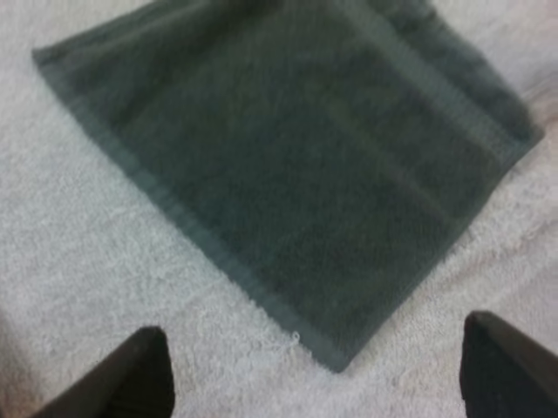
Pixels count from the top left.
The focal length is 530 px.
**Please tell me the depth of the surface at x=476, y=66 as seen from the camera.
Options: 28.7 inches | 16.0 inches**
16.0 inches

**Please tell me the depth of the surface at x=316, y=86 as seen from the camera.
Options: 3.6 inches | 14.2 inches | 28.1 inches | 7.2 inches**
14.2 inches

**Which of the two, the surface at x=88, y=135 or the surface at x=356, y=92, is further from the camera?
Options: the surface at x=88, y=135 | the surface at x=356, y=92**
the surface at x=356, y=92

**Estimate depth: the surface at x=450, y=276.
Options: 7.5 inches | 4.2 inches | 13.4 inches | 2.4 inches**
13.4 inches

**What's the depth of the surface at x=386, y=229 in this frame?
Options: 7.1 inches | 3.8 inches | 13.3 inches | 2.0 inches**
13.3 inches

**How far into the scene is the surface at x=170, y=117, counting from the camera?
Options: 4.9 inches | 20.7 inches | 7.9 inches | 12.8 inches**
12.8 inches

